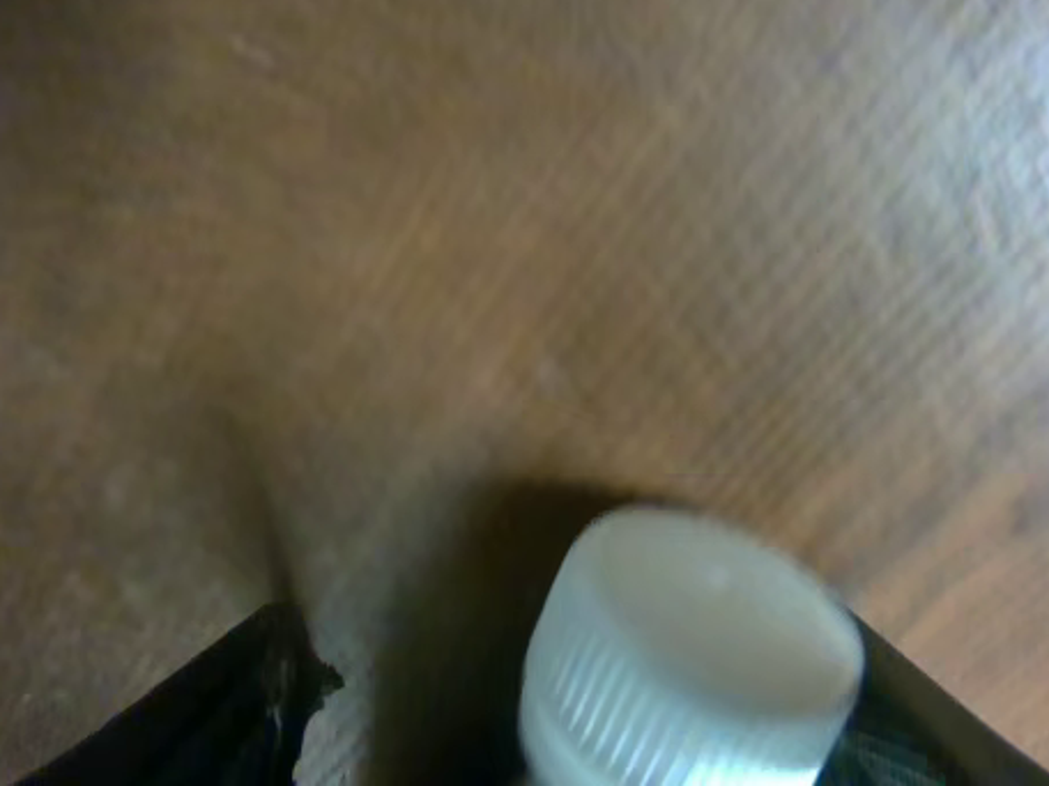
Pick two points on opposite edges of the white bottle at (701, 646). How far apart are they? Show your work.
Actual size ≈ 3.6 cm
Opposite edges: (530, 646), (861, 646)
Size in the image = 861 - 530 = 331 px
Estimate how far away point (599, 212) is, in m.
0.077
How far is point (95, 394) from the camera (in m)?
0.085
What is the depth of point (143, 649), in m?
0.099
